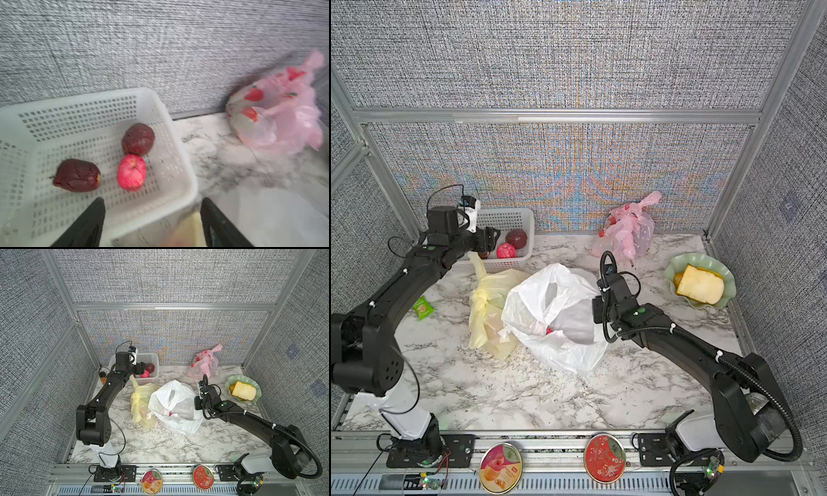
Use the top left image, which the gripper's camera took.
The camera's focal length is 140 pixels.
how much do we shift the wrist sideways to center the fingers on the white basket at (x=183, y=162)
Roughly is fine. For the white basket at (x=183, y=162): 6 cm to the right.
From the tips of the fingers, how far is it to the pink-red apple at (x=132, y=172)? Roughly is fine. The fingertips are 18 cm from the pink-red apple at (x=132, y=172).
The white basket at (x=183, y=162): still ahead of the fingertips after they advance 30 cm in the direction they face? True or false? False.
